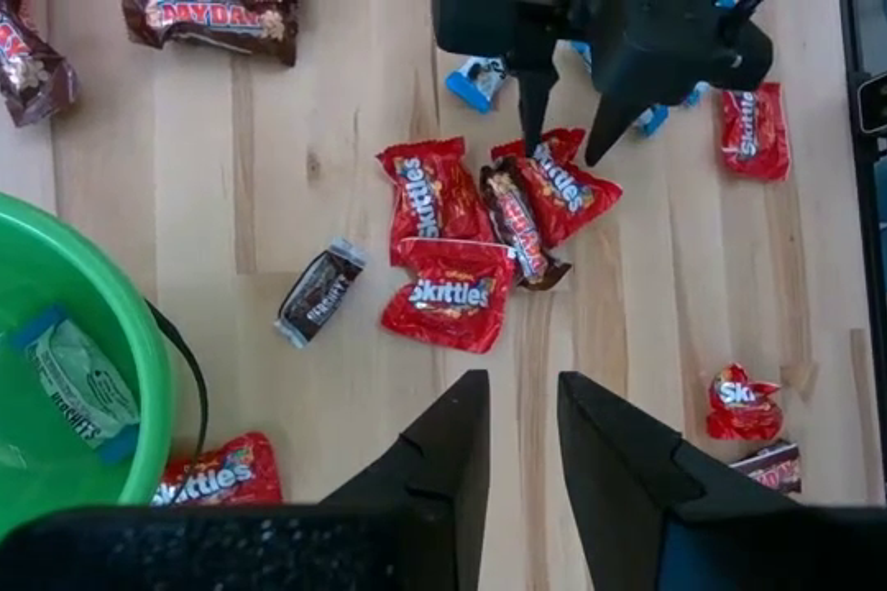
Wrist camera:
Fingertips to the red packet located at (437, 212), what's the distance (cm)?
25.0
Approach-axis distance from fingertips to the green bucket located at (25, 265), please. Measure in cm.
14.6
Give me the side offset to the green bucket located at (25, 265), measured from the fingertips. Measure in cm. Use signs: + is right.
-22.8
